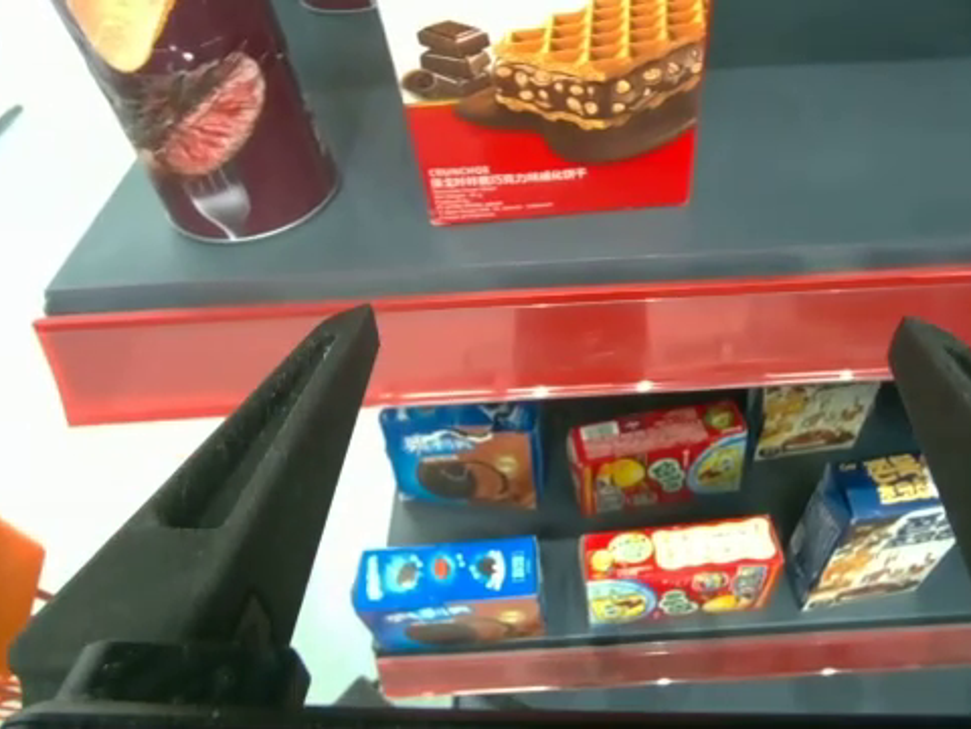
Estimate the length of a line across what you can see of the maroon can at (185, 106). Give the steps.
Actual span ≈ 5.9 cm
Endpoints: (129, 137), (285, 52)
Apparent span = sqrt((285 - 129)^2 + (137 - 52)^2) = 178 px
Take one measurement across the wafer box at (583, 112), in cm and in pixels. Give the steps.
Actual span ≈ 9.5 cm
Endpoints: (405, 112), (696, 112)
Apparent span = 696 - 405 = 291 px
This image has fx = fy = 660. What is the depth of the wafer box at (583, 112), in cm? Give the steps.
Distance from the camera = focal length * actual span / apparent span = 660 * 9.5 / 291 = 21.5 cm
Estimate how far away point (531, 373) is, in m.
0.238
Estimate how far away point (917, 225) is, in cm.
23.5
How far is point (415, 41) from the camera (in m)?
0.194
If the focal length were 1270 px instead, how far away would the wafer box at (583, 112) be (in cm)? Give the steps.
Distance from the camera = focal length * actual span / apparent span = 1270 * 9.5 / 291 = 41.5 cm
